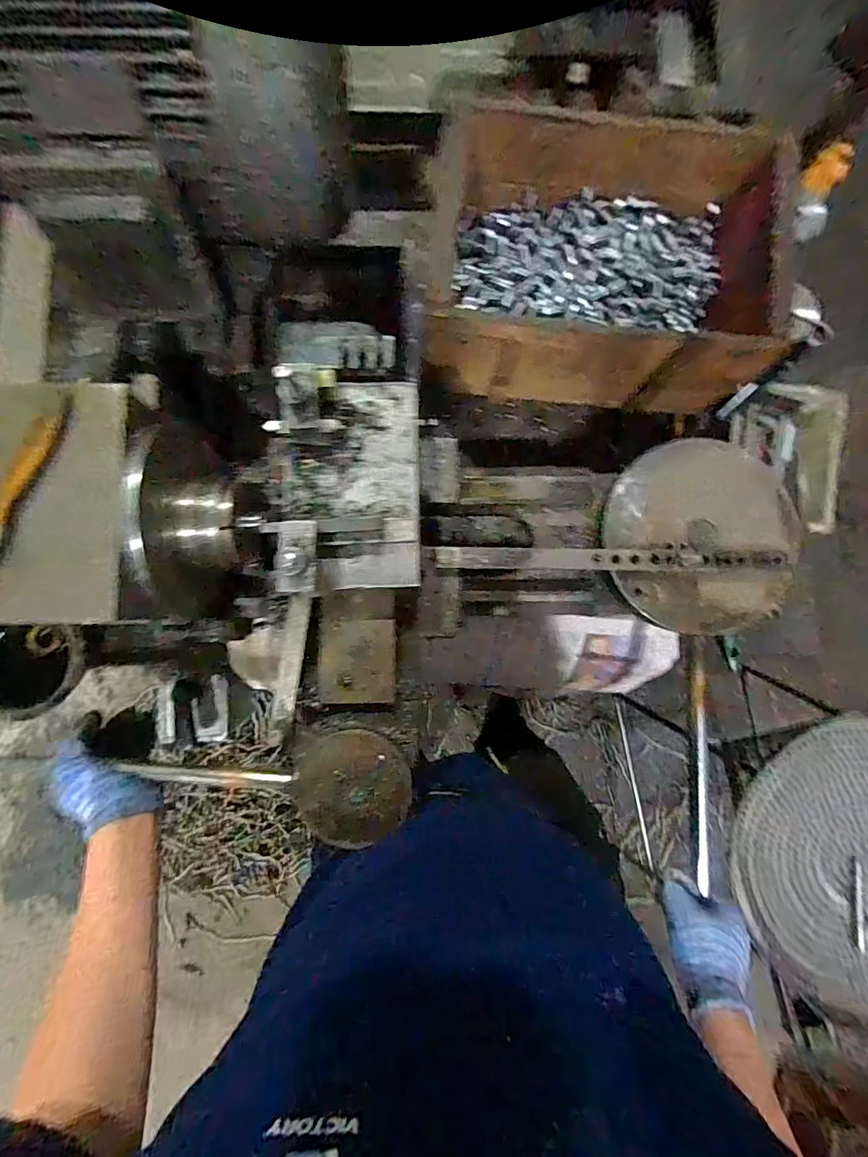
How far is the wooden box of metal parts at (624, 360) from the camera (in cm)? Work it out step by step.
Opposite edges: (426, 258), (792, 258)
Actual span ≈ 40.9 cm
Span in the image = 792 - 426 = 366 px
Focal length ≈ 480 px
Depth = focal length × actual span / span in the image = 480 × 40.9 / 366 = 53.6 cm
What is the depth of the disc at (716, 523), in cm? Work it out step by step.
Opposite edges: (601, 537), (801, 537)
Actual span ≈ 19.6 cm
Span in the image = 801 - 601 = 200 px
Depth = focal length × actual span / span in the image = 480 × 19.6 / 200 = 47.0 cm
